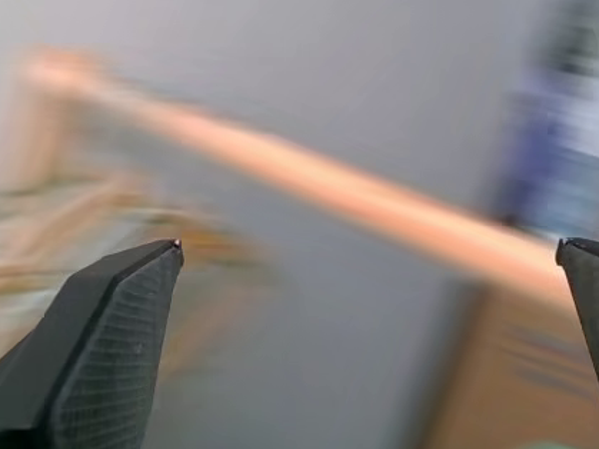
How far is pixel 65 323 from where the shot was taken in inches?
2.86

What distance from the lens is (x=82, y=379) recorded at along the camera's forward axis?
2.60 inches

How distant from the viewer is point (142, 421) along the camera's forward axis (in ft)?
0.282

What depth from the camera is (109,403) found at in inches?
2.87

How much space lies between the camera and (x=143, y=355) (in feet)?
0.283

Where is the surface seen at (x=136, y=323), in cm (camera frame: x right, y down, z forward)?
(-2.4, 1.5, 8.4)

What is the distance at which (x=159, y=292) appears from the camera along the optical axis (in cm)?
9.6

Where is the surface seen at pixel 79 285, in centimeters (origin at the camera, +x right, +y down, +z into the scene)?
(-3.1, 0.9, 8.1)

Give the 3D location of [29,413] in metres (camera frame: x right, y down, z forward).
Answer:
(-0.028, 0.020, 0.060)

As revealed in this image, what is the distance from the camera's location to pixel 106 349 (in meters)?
0.072

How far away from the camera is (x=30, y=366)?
0.067 metres

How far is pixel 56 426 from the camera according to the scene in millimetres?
63
